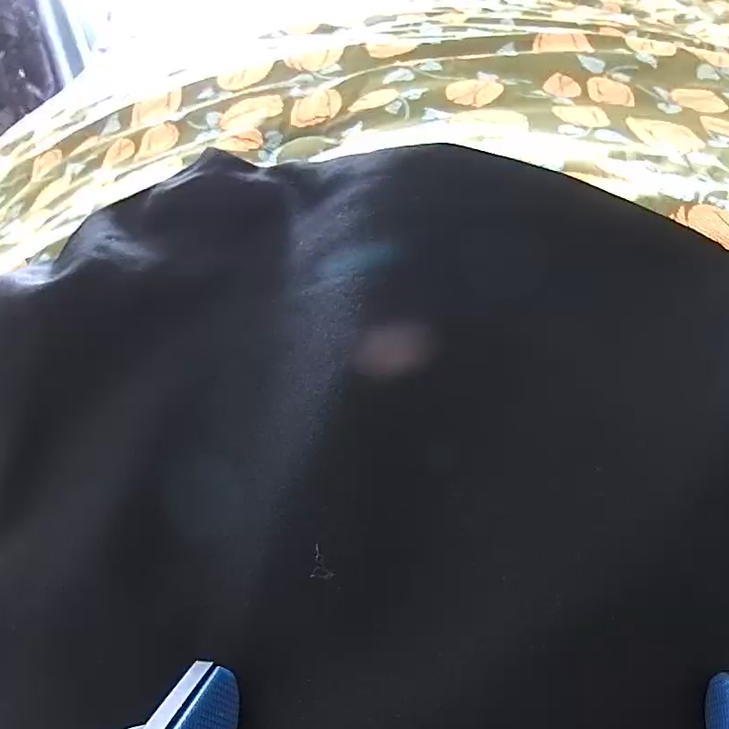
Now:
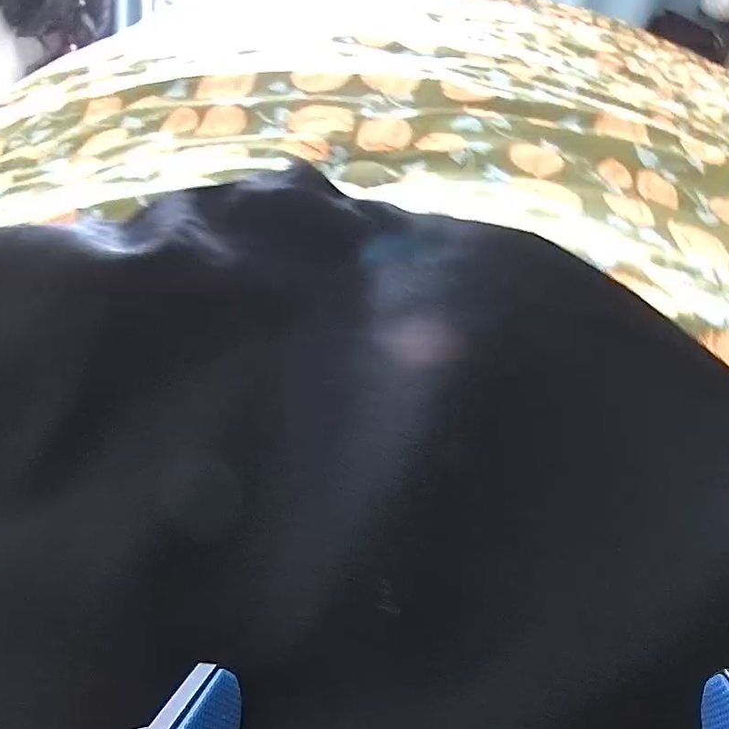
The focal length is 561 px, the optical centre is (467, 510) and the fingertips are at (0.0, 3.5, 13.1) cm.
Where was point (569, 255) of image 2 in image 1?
[507, 160]
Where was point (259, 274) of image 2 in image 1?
[184, 268]
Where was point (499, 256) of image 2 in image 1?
[413, 177]
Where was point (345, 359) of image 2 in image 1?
[277, 326]
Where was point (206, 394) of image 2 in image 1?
[134, 391]
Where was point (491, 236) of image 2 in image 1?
[402, 161]
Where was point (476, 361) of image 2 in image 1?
[416, 293]
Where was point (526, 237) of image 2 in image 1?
[447, 149]
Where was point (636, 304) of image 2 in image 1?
[590, 193]
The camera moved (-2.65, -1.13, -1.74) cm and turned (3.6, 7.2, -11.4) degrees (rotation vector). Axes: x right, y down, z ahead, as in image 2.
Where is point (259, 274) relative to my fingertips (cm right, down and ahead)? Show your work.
In image 1: (184, 268)
Lens distortion: too large to triangulate
Estimated depth ~ 16.2 cm
Right of the camera ~ -6.8 cm
Down from the camera ~ -7.7 cm
Offset = (right, down, depth) - fingertips = (-6.8, -7.7, 16.2) - (0.0, 3.5, 13.1) = (-6.8, -11.2, 3.1) cm
Between the fingers? no
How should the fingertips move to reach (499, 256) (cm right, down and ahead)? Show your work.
In image 1: (413, 177)
Lens distortion: noticeable, but triangulation still works here
Without the rotation = (413, 177) rotated by (-3.6, -7.2, 11.4) degrees = (407, 208)
Parallax in x = 407 - 499 = -92 px
Pixels from centre = 407 - 467 = -60 px
Depth = (focal length * move right - pixels from centre * move ahead) / parallax = (561 * (-2.65) - (-60) * (-1.74)) / (-92) = (-1486.65 - 104.4) / (-92) = -1591.05 / (-92) = 17.3 cm
Right of the camera ~ 1.1 cm
Down from the camera ~ -8.5 cm
Offset = (right, down, depth) - fingertips = (1.1, -8.5, 17.3) - (0.0, 3.5, 13.1) = (1.1, -12.0, 4.2) cm
Between the fingers? no
